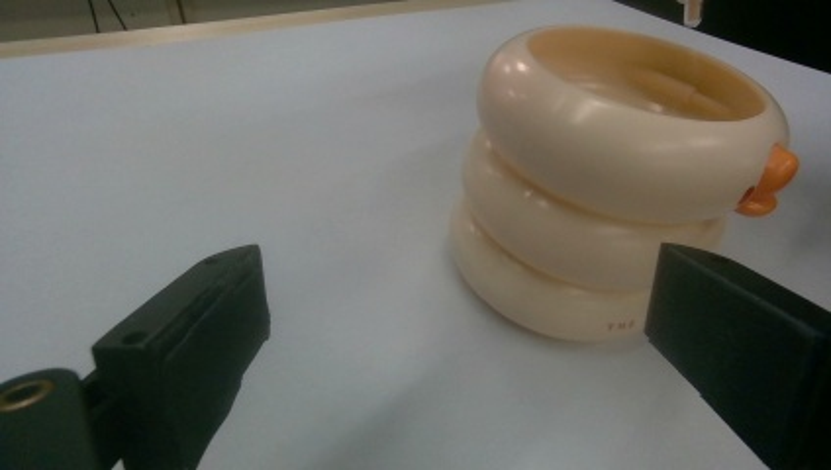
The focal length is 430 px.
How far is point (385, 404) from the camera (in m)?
0.157
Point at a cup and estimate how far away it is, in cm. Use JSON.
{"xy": [606, 185], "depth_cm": 12.4}
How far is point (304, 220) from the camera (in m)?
0.219
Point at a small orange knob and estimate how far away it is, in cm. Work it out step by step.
Location: (775, 181)
Edges: (751, 215), (789, 152)
Apparent span = √((789 − 751)² + (215 − 152)²) = 74 px
Real span ≈ 2.0 cm
Distance = focal length × real span ÷ apparent span = 430 × 2.0 ÷ 74 = 11.6 cm
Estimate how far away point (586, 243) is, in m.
0.140
